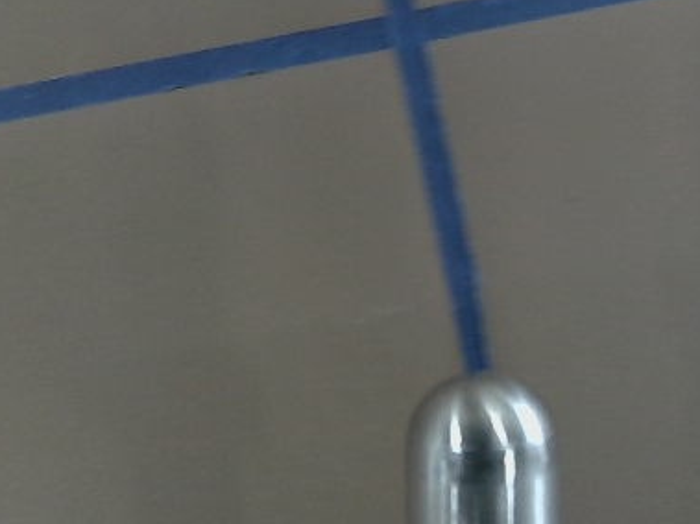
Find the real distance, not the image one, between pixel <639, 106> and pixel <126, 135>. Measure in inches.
About 6.0 in.
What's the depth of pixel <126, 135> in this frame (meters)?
About 0.261 m.
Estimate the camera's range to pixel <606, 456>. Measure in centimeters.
About 25.1 cm.
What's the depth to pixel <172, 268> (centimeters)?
About 26.1 cm.
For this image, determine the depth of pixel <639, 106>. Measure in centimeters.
About 24.9 cm.
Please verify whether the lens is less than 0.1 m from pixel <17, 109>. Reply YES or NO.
NO.
